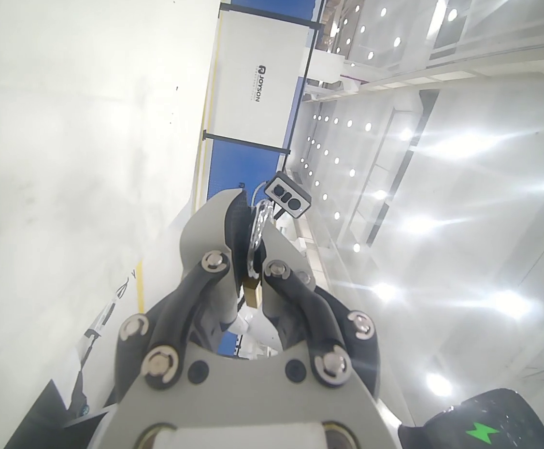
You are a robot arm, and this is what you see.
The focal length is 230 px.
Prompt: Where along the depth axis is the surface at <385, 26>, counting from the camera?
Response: around 500.9 centimetres

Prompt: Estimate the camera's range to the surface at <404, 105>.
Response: around 508.5 centimetres

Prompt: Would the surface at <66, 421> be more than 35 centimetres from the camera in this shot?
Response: yes

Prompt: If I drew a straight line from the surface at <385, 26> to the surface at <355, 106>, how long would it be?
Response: around 187.8 centimetres

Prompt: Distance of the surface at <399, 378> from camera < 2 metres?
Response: no

